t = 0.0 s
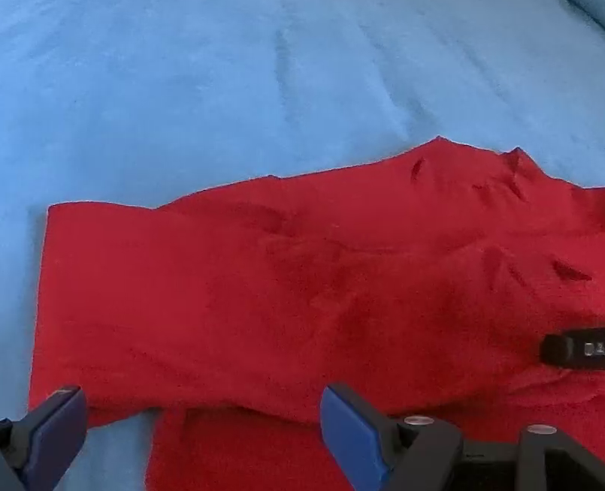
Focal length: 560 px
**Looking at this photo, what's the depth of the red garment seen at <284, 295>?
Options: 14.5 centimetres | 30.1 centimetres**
30.1 centimetres

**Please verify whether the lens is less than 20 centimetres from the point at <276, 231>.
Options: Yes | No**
No

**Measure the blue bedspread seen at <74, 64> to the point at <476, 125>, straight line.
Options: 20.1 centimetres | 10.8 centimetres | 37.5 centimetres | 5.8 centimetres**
37.5 centimetres

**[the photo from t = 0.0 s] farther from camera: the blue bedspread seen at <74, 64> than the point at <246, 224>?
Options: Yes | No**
Yes

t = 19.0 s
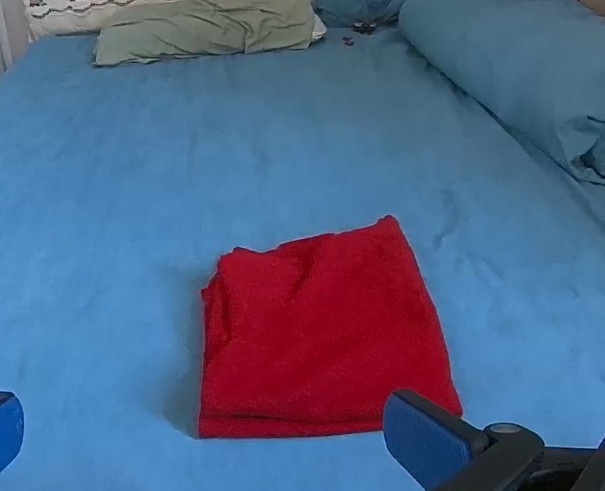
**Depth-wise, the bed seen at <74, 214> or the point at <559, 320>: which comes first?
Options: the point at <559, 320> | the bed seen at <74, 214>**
the point at <559, 320>

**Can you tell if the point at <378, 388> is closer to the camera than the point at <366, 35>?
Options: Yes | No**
Yes

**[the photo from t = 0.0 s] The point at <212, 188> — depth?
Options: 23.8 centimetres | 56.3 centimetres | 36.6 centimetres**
36.6 centimetres

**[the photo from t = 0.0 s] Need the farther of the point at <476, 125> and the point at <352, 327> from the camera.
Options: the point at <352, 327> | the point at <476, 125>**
the point at <476, 125>

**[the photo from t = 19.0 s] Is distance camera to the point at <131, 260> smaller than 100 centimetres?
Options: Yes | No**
Yes

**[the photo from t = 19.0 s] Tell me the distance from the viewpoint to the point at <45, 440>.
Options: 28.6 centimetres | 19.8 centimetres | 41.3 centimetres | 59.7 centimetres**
41.3 centimetres

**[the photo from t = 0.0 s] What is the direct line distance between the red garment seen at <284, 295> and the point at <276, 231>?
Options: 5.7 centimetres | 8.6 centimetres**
5.7 centimetres

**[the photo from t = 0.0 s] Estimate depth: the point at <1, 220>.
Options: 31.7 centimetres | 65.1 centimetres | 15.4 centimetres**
31.7 centimetres

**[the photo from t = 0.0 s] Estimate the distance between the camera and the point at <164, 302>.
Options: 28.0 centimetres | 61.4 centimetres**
28.0 centimetres

